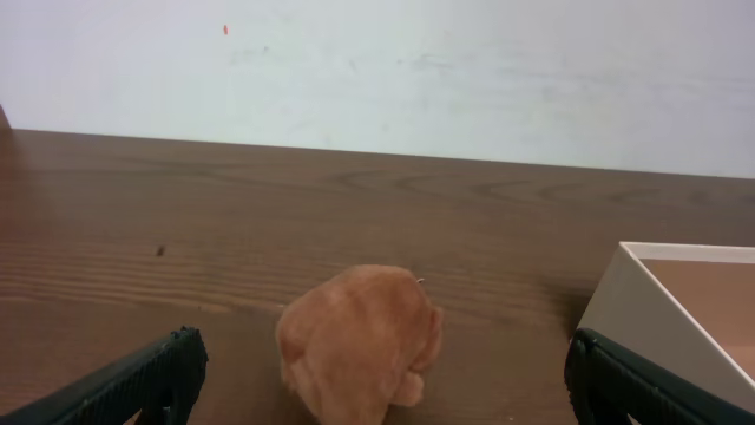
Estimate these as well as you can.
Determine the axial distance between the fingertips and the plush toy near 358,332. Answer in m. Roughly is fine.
0.09
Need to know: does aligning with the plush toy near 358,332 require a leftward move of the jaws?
Yes.
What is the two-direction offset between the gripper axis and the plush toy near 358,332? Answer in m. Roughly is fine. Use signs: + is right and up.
-0.01, -0.08
